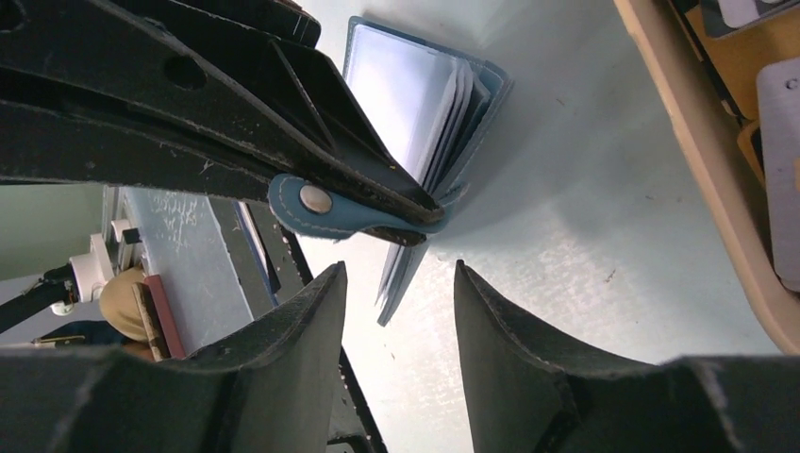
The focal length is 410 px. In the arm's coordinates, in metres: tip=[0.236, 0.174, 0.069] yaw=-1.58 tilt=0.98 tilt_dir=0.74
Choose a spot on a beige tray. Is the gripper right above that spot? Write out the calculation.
Beige tray: pixel (704, 126)
Spot straight below the gripper: (415, 267)
Gap right in the picture ≈ 0.081 m
Gap up in the picture ≈ 0.053 m
Picture right, in the arm's axes = (cos(yaw), sin(yaw)) = (cos(-1.58), sin(-1.58)) = (-0.009, -1.000)
Picture up, in the arm's axes = (-sin(yaw), cos(yaw)) = (1.000, -0.009)
Move = gap right × picture right + gap up × picture up = 0.081 × (-0.009, -1.000) + 0.053 × (1.000, -0.009) = (0.052, -0.081) m
Target = tip + move = (0.236, 0.174) + (0.052, -0.081) = (0.288, 0.093) m
Length of the move = √(0.052² + (-0.081)²) = 0.096 m
Lined up (within 0.02 m)? 0.096 ≥ 0.02, so no
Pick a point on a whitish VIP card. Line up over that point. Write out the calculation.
Whitish VIP card: pixel (778, 77)
Spot straight below the gripper: (415, 267)
Gap right in the picture ≈ 0.092 m
Gap up in the picture ≈ 0.064 m
Picture right, in the arm's axes = (cos(yaw), sin(yaw)) = (cos(-1.58), sin(-1.58)) = (-0.009, -1.000)
Picture up, in the arm's axes = (-sin(yaw), cos(yaw)) = (1.000, -0.009)
Move = gap right × picture right + gap up × picture up = 0.092 × (-0.009, -1.000) + 0.064 × (1.000, -0.009) = (0.063, -0.093) m
Target = tip + move = (0.236, 0.174) + (0.063, -0.093) = (0.299, 0.081) m
Length of the move = √(0.063² + (-0.093)²) = 0.112 m
Lined up before moving (within 0.02 m)? 0.112 ≥ 0.02, so no
